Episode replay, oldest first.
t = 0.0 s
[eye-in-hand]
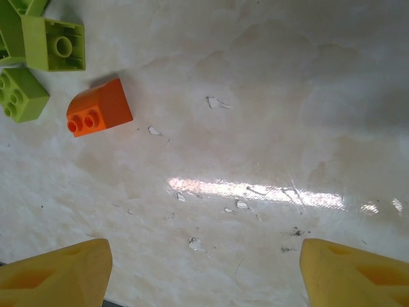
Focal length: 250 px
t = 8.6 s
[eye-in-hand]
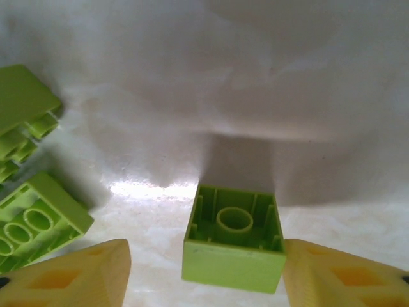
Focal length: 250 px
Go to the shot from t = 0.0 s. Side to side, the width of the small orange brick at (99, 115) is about 0.042 meters.
